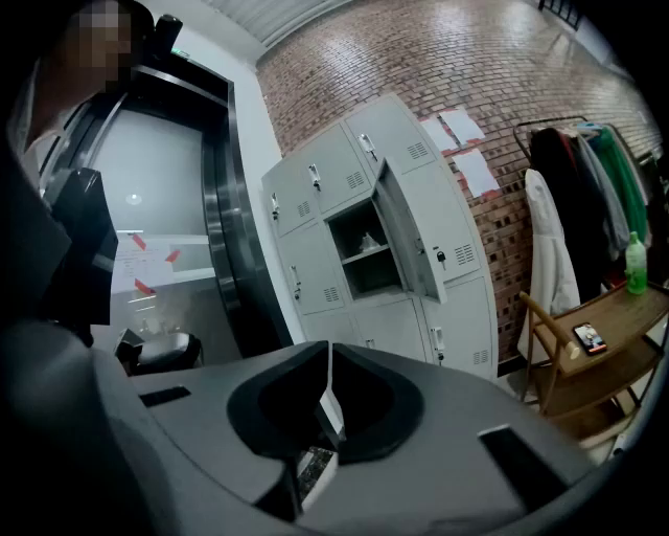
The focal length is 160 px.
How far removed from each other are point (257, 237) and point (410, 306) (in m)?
0.802

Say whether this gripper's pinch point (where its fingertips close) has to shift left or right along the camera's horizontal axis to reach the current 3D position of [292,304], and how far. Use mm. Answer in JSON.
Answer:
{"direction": "left", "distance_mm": 226}

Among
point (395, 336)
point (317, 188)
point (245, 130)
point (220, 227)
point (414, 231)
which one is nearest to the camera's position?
point (414, 231)

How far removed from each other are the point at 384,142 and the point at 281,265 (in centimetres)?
80.4

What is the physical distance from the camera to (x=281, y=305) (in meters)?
0.819

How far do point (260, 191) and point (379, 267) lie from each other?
0.945 meters

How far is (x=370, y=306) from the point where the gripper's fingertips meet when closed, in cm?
60.3

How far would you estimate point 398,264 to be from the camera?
23.65 inches

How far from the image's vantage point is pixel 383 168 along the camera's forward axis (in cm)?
41.1

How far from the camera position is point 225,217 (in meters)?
0.809

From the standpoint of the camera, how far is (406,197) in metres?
0.360

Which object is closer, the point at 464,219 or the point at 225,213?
the point at 464,219

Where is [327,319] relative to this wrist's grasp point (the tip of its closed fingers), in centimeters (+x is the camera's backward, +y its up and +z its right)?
(-66.8, -21.9, -1.8)

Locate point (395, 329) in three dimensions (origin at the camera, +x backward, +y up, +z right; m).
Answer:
(-0.629, -0.273, 0.272)

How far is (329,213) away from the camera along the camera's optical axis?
71.3 cm

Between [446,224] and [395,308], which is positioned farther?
[395,308]

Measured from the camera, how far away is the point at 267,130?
1.249 meters

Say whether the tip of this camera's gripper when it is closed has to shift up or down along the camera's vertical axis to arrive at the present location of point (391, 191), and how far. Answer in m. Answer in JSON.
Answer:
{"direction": "up", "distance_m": 0.290}

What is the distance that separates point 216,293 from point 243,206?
482 mm

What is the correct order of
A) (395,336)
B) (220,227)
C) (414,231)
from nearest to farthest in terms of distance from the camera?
(414,231), (395,336), (220,227)

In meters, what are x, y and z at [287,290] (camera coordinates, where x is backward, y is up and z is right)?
(-0.881, -0.140, -0.257)

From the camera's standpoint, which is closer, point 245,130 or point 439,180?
point 439,180

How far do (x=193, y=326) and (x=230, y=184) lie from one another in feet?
2.578

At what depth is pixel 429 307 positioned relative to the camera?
1.843 feet

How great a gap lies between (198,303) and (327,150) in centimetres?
99.1

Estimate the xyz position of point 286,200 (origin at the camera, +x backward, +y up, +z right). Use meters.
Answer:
(-0.817, 0.364, -0.253)

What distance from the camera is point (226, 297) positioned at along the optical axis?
0.746m
